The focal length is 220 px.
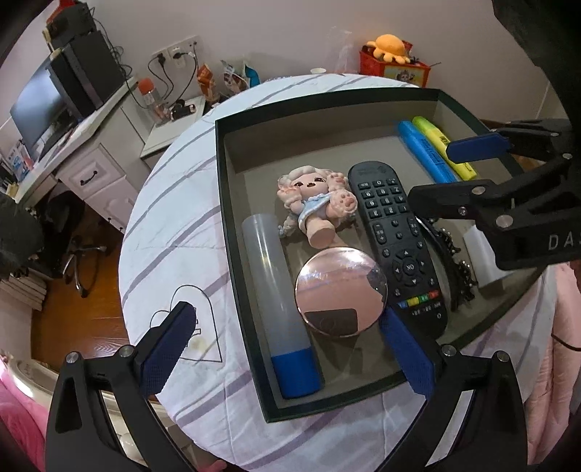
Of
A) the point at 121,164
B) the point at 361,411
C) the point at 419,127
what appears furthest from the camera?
the point at 121,164

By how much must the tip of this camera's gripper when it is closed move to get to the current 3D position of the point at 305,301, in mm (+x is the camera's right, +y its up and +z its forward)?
(10, 5, -28)

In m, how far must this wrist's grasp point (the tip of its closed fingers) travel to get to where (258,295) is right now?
0.017

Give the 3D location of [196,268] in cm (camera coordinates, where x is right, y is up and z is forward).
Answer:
(-7.4, -2.5, 17.6)

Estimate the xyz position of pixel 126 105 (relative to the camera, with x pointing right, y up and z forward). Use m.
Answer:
(-0.695, 0.584, 0.664)

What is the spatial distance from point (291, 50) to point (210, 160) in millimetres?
1000

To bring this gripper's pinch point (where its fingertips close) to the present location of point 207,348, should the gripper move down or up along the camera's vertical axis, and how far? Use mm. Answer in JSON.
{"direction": "down", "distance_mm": 46}

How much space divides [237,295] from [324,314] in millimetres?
43

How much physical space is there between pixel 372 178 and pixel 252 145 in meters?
0.122

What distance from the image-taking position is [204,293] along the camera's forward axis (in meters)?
0.164

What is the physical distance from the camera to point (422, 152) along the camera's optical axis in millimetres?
188

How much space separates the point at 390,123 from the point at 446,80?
1.532 m

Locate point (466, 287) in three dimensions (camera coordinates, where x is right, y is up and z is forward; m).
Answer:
(0.135, -0.037, 0.123)

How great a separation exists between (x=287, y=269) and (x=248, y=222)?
4.4cm

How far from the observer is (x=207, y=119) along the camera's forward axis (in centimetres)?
29.1

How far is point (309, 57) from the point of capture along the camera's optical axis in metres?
0.842

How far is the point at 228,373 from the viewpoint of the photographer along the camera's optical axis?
13.4 centimetres

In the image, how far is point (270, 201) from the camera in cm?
19.6

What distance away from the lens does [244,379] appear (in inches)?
5.16

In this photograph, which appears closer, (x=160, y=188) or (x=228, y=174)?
(x=228, y=174)

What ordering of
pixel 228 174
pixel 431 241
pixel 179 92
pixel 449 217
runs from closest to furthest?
pixel 449 217 < pixel 431 241 < pixel 228 174 < pixel 179 92

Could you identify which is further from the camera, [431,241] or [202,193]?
[202,193]

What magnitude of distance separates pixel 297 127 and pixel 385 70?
971 millimetres

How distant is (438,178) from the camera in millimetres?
175

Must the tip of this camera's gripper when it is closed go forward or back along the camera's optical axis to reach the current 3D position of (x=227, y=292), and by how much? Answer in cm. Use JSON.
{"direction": "forward", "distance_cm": 3.3}

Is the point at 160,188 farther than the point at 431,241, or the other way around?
the point at 160,188

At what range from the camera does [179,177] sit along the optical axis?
23.3 centimetres
